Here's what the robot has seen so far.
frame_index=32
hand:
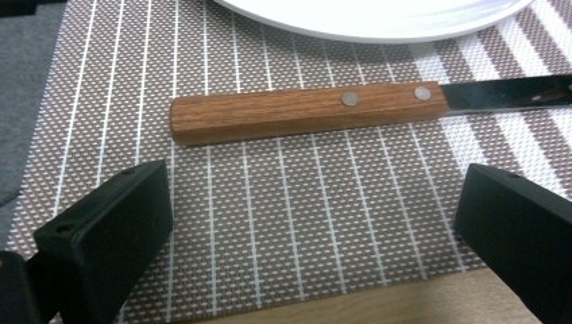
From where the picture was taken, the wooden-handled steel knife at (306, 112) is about 0.102 metres away.
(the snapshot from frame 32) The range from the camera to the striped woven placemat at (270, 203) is 0.100 metres.
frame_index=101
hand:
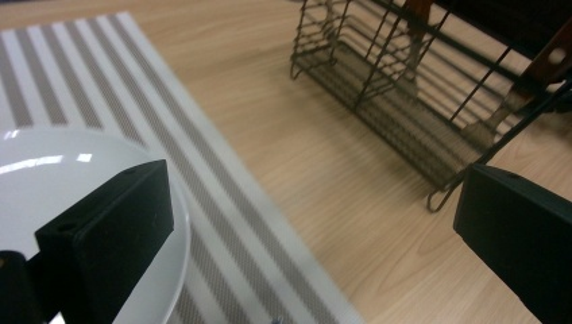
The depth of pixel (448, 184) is 0.257 metres.
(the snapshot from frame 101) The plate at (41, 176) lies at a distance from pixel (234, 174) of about 0.139 metres.
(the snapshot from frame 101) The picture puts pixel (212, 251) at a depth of 0.202 metres.
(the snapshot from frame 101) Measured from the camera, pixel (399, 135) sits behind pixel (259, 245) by 0.087 metres.
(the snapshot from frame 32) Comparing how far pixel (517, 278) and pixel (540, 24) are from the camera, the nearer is pixel (517, 278).
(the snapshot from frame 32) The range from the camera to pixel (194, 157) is 0.107 metres.
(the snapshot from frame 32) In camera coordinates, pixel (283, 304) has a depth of 0.088 metres.
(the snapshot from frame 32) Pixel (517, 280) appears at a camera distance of 0.068 metres.
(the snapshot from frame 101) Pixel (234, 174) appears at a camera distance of 0.243 metres.
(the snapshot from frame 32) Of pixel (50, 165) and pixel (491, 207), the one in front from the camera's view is pixel (491, 207).
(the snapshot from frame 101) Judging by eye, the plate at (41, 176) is 0.211 metres from the camera.
